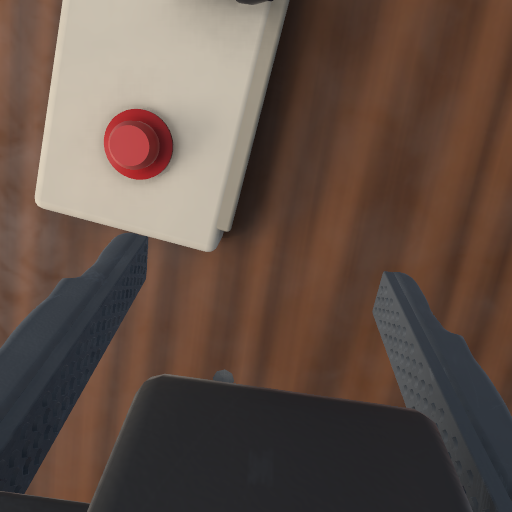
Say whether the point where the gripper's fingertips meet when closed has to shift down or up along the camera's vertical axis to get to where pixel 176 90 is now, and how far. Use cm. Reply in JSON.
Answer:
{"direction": "up", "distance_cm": 11.9}

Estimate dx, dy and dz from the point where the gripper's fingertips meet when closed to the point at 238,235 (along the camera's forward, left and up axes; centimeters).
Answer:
(22.7, 1.7, 2.3)

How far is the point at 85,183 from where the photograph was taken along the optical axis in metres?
0.345

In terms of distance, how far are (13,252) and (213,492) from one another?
422 millimetres

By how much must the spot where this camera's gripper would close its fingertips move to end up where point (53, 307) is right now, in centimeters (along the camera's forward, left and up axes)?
(-5.4, 5.1, -0.6)

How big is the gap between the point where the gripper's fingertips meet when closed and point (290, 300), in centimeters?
24.3

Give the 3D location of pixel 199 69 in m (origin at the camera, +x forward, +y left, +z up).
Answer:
(0.322, 0.038, 0.125)

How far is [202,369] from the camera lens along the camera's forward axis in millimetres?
427

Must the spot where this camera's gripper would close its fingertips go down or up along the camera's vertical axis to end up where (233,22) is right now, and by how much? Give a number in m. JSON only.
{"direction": "up", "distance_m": 0.159}

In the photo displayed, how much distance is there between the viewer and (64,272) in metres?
0.410

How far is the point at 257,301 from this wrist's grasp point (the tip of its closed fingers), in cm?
24.3

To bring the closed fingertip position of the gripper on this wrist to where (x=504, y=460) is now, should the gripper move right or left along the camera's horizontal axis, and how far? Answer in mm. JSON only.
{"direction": "right", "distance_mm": 44}

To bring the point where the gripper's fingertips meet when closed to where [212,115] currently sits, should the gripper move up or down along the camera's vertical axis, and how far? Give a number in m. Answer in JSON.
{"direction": "up", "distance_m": 0.103}

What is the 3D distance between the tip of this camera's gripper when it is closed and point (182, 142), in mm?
195

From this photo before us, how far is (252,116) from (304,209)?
92mm

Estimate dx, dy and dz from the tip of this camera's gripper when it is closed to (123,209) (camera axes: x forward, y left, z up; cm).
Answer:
(18.0, 9.9, 4.0)

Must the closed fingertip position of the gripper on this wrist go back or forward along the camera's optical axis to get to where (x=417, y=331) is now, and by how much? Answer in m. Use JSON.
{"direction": "back", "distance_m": 0.038}

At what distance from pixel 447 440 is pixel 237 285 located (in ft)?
1.020

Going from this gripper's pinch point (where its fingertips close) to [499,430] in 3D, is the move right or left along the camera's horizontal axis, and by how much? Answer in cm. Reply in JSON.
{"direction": "right", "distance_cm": 4.7}

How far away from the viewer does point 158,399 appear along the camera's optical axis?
46 millimetres
